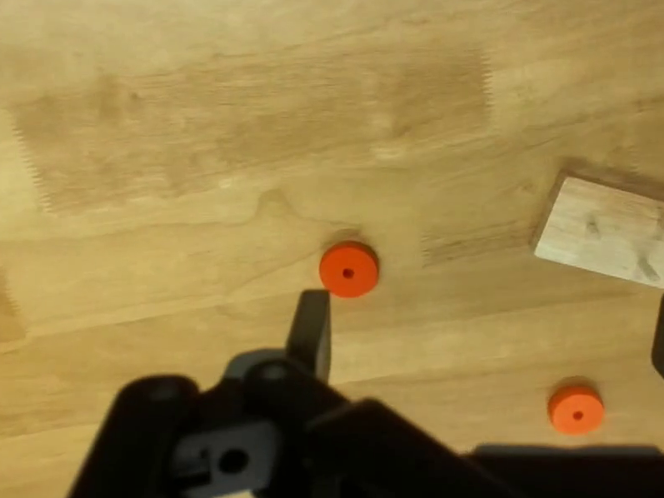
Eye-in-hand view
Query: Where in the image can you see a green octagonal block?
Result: I can't spot any green octagonal block.
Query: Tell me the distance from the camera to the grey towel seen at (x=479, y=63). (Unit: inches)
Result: I can't spot any grey towel.
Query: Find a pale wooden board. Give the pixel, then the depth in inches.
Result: (x=591, y=247), 14.3 inches
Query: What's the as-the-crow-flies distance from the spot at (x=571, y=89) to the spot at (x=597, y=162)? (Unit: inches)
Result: Approx. 1.9 inches.
